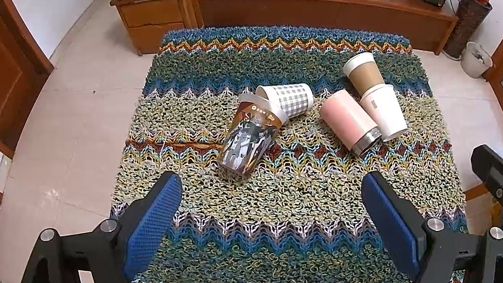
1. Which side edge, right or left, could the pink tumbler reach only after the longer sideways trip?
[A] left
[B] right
A
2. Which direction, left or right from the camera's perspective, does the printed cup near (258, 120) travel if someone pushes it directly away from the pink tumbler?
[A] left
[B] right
A
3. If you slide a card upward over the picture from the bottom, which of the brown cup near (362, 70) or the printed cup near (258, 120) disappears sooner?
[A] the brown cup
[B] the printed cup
B
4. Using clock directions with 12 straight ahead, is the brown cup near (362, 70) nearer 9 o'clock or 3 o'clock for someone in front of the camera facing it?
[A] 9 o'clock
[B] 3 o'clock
A
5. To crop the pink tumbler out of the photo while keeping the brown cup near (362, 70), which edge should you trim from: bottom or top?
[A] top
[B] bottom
B
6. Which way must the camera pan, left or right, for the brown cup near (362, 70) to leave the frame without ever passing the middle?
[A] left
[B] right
A
